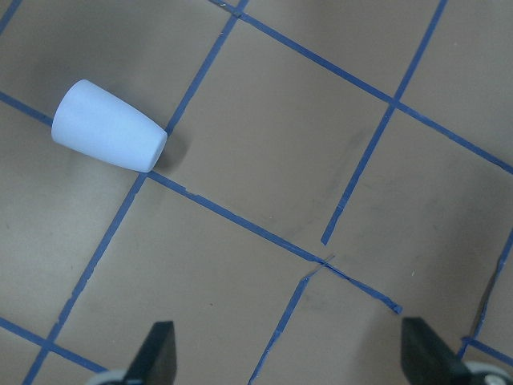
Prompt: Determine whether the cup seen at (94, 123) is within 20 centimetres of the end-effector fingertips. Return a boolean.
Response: False

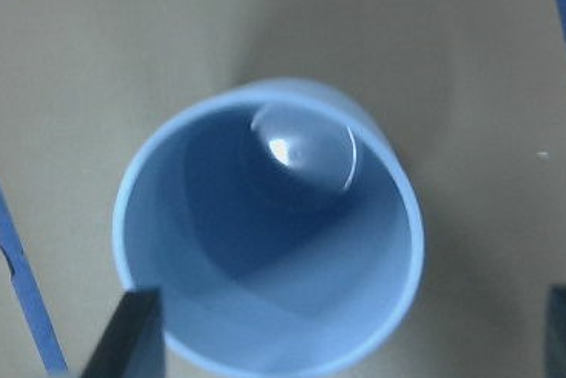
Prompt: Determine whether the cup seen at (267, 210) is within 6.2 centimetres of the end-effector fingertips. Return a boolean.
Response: False

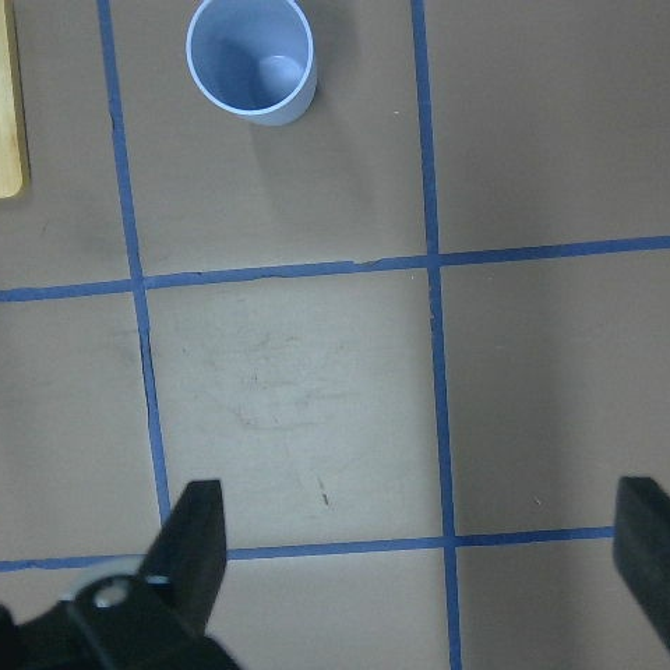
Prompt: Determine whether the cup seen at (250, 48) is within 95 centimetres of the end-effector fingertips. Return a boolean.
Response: True

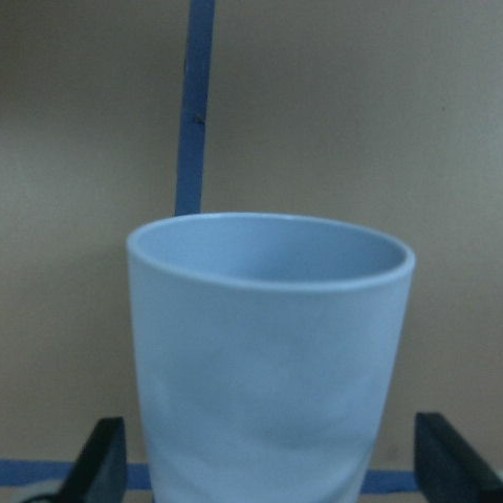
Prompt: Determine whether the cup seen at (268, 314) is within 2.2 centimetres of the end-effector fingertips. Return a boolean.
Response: False

